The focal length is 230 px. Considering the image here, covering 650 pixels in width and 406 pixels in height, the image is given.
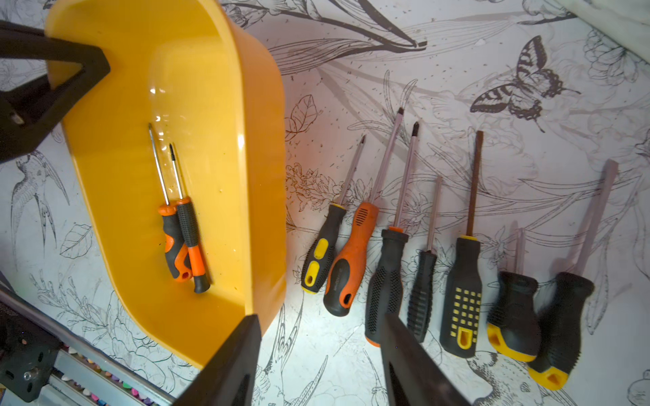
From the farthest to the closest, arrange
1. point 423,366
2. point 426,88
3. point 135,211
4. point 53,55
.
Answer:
point 426,88
point 135,211
point 53,55
point 423,366

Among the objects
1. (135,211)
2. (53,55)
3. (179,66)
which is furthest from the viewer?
(135,211)

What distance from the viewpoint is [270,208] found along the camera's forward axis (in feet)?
0.487

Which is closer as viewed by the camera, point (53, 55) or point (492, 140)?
point (53, 55)

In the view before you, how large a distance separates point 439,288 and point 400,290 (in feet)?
0.153

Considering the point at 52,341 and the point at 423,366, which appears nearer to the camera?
the point at 423,366

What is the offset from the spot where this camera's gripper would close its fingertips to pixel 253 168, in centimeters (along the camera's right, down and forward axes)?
(-3.6, -6.6, 2.6)

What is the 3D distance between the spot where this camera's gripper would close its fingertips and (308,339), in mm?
163

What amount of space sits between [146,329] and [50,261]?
21.7 centimetres

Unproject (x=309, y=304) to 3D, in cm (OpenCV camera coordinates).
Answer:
(-1.0, 10.2, 23.7)

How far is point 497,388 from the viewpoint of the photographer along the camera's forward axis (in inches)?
8.00

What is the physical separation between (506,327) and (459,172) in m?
0.127

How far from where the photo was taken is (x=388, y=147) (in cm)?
23.1

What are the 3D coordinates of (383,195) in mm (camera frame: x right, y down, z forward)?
(66, -4, 235)

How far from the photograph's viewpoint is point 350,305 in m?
0.206

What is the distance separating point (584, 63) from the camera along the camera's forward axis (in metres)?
0.214

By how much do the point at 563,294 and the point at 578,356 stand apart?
42mm

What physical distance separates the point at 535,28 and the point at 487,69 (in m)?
0.057

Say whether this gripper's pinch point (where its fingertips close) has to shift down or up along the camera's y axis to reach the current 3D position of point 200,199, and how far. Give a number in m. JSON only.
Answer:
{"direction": "up", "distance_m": 0.050}

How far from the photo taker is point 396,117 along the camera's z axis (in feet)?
0.783

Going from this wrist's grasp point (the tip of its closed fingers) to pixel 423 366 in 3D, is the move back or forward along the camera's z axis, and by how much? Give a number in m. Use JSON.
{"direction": "back", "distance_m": 0.029}

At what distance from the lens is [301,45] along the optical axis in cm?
26.5

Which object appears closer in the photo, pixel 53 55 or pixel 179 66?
pixel 53 55

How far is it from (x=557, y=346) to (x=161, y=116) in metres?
0.377

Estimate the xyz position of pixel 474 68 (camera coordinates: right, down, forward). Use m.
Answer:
(0.156, -0.123, 0.230)

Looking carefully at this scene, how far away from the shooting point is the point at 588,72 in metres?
0.213

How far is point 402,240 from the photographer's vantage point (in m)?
0.208
